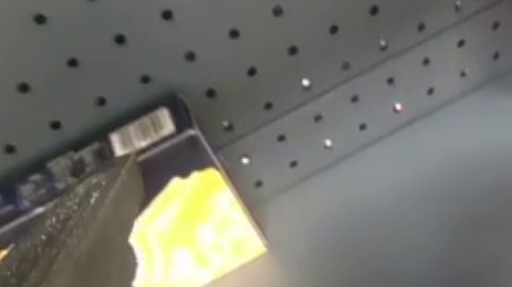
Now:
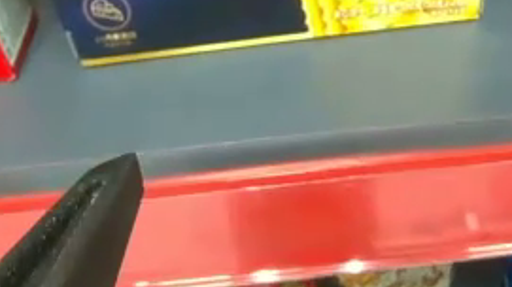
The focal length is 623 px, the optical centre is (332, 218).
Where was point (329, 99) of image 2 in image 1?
out of view
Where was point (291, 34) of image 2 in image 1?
out of view
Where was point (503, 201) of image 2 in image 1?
out of view
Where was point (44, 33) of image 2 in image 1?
out of view
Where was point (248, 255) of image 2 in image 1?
out of view
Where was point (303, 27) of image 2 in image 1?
out of view
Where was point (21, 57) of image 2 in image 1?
out of view
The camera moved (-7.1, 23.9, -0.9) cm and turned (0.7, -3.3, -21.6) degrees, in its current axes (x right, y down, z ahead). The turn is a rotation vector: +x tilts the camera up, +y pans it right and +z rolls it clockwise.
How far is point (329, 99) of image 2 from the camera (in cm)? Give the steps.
In image 1: out of view, so can't triangulate
Estimated depth: about 23.0 cm
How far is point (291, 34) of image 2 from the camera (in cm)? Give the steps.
In image 1: out of view, so can't triangulate
Estimated depth: about 25.2 cm
